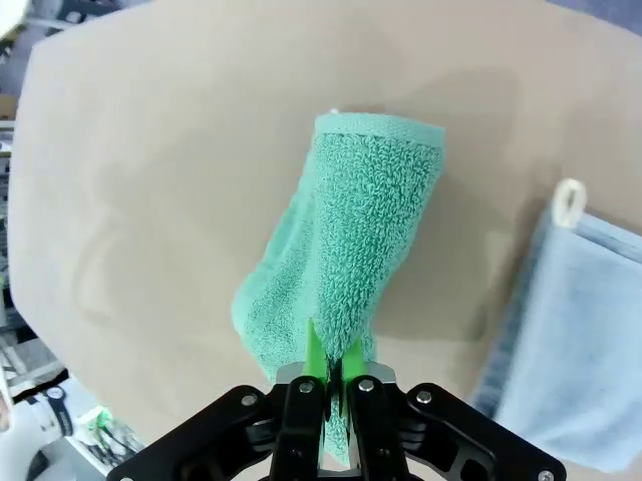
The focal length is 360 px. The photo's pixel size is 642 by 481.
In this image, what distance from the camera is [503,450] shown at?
7.6 centimetres

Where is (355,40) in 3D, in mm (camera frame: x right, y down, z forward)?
(25, -158, 247)

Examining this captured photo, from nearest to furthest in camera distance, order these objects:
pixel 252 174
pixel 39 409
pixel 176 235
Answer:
pixel 252 174, pixel 176 235, pixel 39 409

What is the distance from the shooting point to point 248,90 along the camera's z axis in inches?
11.50

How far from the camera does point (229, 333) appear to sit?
13.20 inches

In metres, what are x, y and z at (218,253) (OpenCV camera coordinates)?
(-0.096, 0.005, 0.328)

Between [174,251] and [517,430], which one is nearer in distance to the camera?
[517,430]

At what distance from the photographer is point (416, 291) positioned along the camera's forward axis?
258 millimetres

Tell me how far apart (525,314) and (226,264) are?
25.1cm

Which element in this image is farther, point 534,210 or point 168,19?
point 168,19

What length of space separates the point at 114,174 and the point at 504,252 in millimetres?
415

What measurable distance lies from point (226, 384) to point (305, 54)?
320 millimetres

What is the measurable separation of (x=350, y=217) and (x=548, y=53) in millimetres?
199

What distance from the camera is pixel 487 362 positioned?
23.8cm

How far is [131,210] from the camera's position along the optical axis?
1.233 ft

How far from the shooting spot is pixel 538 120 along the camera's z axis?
0.671 ft

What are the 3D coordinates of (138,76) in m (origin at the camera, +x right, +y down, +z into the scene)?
(-0.211, -0.197, 0.351)

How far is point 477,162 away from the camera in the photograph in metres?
0.23

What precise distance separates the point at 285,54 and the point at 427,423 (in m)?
0.28

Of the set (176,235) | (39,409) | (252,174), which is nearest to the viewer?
(252,174)

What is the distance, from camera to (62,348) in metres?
0.52

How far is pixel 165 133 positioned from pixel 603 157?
38.8 centimetres
